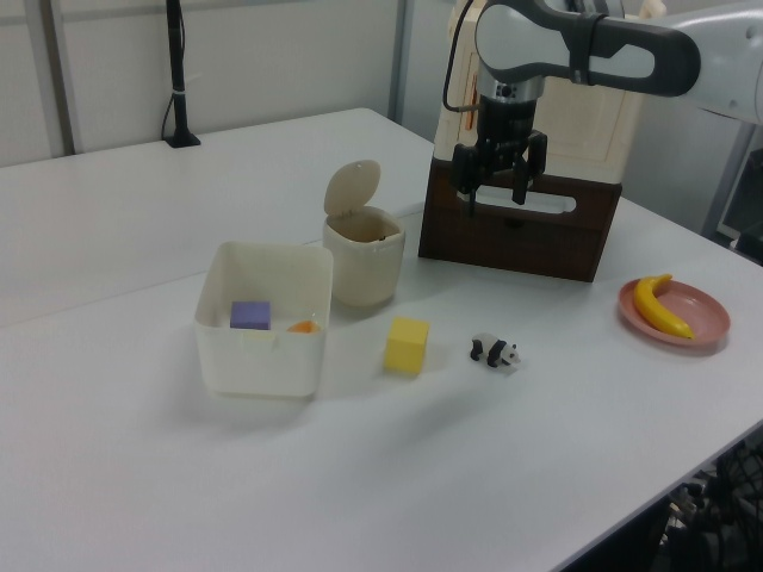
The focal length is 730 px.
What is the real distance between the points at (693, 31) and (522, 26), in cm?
16.9
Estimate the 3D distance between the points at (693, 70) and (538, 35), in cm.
16.0
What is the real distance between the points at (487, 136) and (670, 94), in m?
0.312
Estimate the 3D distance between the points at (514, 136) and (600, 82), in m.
0.240
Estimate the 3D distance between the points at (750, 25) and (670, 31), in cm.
6.4
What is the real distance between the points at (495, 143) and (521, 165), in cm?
5.9
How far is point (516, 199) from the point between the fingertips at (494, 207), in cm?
4.3
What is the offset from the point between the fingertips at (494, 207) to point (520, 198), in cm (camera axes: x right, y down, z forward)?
4.0, -1.5, 1.1
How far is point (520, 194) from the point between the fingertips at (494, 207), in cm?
4.5
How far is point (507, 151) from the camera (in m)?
0.984
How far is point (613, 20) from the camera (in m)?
0.690
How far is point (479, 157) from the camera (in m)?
0.987
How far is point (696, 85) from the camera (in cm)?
65.6
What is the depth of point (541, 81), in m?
0.914
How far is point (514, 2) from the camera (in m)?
0.749
